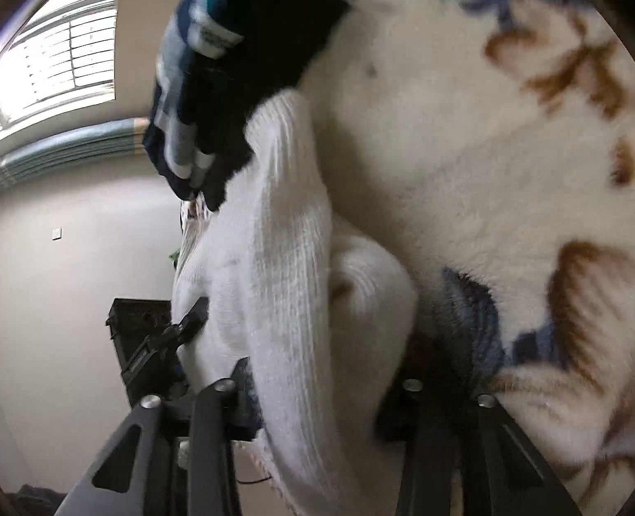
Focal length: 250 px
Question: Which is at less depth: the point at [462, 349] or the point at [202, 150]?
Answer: The point at [462, 349].

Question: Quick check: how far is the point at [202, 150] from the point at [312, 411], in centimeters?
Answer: Approximately 30.7 centimetres.

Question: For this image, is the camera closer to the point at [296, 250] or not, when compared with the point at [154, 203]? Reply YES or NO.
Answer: YES.

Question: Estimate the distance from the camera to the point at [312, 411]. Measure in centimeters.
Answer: Approximately 6.4 centimetres.

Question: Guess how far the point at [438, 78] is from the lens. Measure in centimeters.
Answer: Approximately 7.9 centimetres.

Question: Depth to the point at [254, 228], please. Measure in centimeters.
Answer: Approximately 8.2 centimetres.

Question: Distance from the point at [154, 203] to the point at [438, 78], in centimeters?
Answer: Approximately 225.4 centimetres.

